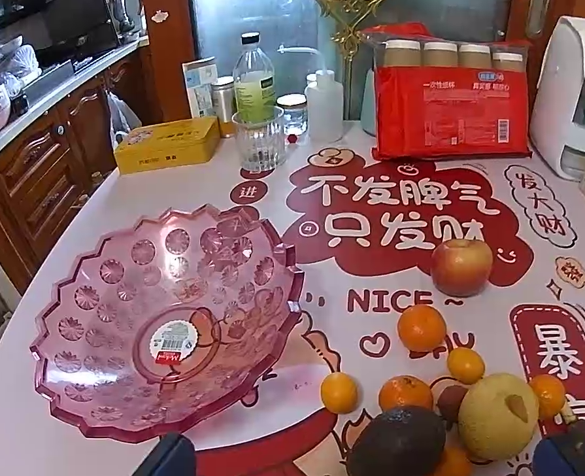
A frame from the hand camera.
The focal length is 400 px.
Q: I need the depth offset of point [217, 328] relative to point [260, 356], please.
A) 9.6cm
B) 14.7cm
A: A
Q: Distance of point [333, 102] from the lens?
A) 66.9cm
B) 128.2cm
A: A
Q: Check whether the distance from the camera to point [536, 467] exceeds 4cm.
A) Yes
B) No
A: A
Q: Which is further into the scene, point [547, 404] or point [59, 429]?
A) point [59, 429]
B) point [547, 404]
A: A
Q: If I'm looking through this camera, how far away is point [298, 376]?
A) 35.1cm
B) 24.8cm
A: A
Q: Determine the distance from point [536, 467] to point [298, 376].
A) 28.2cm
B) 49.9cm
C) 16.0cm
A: A
